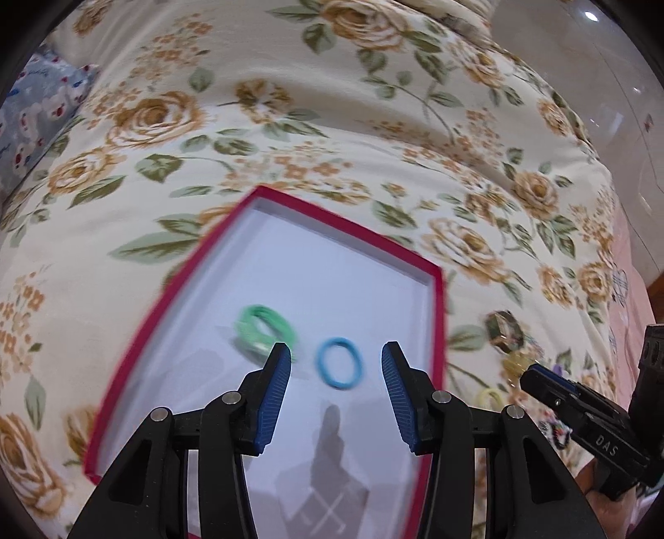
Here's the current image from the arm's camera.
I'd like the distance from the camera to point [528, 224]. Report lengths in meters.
0.49 m
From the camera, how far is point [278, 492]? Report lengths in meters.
0.12 m
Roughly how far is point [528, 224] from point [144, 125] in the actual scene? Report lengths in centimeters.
83 cm
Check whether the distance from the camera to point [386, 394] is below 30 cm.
yes
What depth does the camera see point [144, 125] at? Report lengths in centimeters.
27 cm
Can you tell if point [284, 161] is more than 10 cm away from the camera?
yes
